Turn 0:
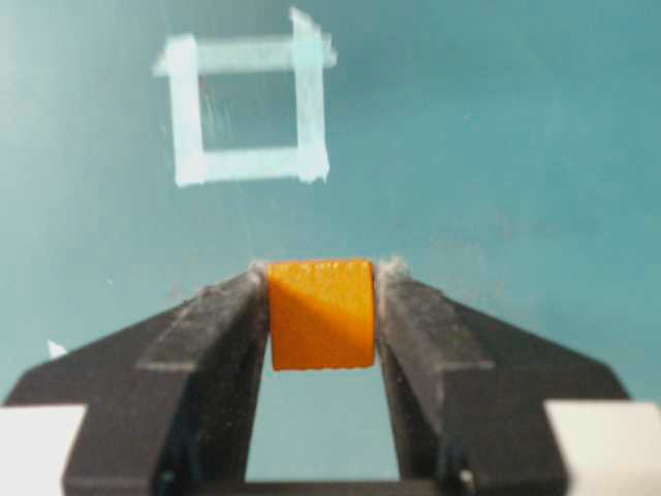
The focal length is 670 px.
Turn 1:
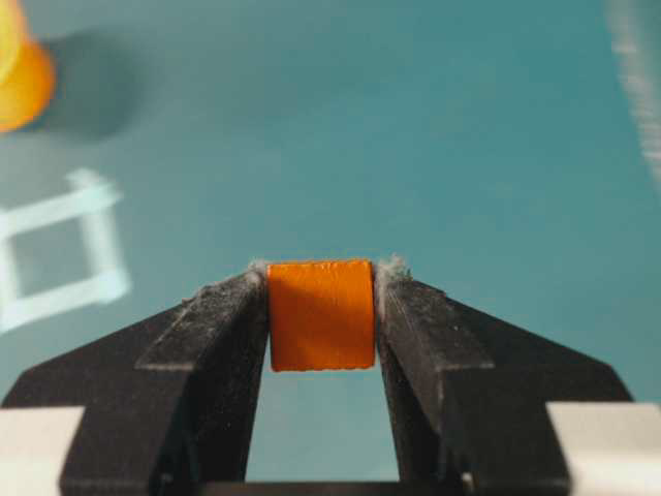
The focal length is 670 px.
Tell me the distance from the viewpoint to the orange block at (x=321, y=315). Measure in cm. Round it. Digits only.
14
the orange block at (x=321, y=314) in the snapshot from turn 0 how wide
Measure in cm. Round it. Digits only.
2
